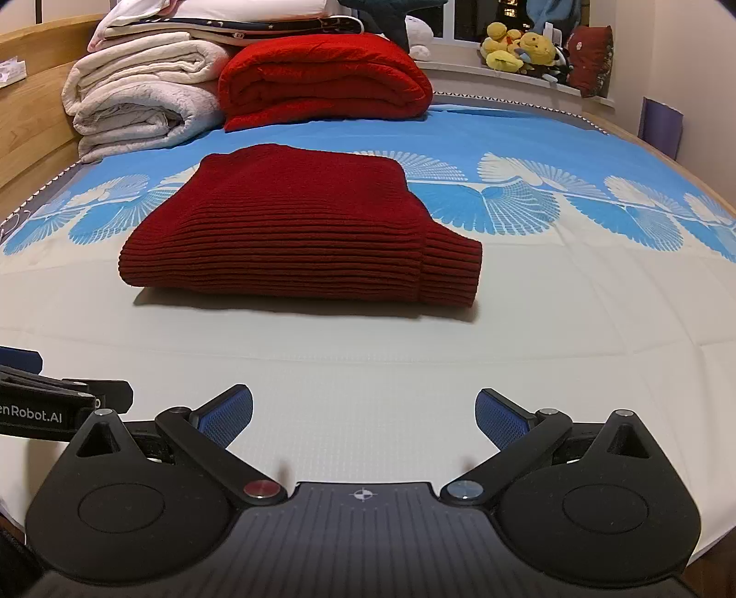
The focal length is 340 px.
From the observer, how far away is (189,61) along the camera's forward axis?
2.320 ft

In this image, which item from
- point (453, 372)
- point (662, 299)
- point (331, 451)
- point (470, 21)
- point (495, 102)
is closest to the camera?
point (331, 451)

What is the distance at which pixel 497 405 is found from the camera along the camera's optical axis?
0.369 feet

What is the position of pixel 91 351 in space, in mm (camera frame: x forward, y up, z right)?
(262, -44, -275)

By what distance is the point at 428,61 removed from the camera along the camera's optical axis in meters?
1.12

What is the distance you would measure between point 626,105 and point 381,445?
1.74 metres

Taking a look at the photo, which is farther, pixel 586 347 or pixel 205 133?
pixel 205 133

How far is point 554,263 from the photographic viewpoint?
1.140 ft

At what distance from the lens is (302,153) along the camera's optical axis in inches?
15.20

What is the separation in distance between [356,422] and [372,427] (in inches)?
0.45

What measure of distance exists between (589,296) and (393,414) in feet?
0.80

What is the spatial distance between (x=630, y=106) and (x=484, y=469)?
69.22 inches

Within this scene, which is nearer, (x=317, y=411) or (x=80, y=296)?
(x=317, y=411)

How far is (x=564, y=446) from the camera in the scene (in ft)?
0.25

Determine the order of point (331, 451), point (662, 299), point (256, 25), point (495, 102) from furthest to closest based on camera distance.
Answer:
point (495, 102), point (256, 25), point (662, 299), point (331, 451)

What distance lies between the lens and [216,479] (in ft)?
0.19

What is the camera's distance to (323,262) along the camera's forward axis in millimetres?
265

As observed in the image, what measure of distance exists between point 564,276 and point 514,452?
1.070 ft

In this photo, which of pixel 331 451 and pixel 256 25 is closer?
pixel 331 451

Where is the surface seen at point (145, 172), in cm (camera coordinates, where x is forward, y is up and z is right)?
(64.4, 31.9, -52.1)

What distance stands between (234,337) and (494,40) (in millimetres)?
1687

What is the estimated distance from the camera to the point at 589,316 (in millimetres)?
284

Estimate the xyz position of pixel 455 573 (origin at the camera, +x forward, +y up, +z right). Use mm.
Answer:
(37, -38, 13)
